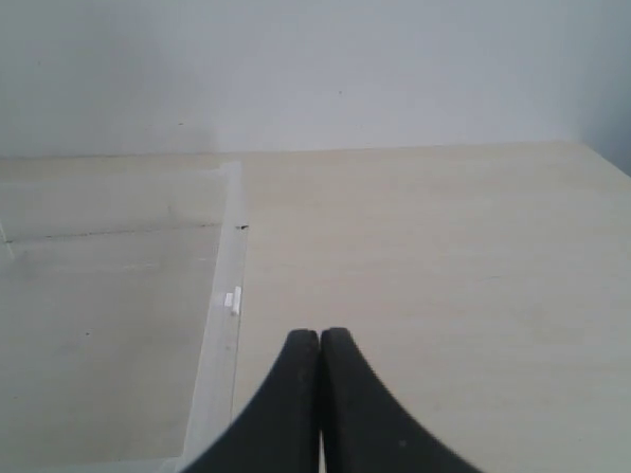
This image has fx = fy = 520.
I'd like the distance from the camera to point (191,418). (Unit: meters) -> 0.257 meters.
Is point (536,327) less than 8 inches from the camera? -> No.
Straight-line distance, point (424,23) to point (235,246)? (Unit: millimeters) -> 343 millimeters.
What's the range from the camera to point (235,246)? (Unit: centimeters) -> 45.8 centimeters.
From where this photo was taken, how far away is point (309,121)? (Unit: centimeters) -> 66.3 centimeters.
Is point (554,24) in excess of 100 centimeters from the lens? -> No.
